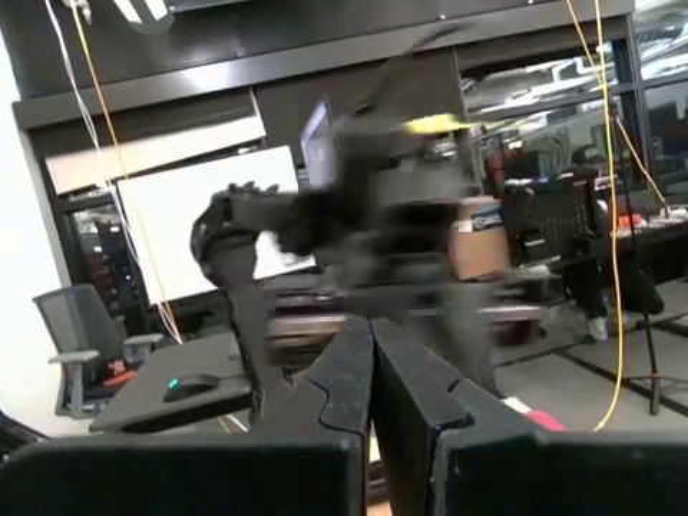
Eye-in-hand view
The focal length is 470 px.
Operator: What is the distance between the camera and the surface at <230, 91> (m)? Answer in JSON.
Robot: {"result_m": 3.31}
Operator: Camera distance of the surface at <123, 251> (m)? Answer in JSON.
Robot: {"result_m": 3.41}
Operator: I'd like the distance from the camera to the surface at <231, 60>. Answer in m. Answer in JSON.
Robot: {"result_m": 3.29}
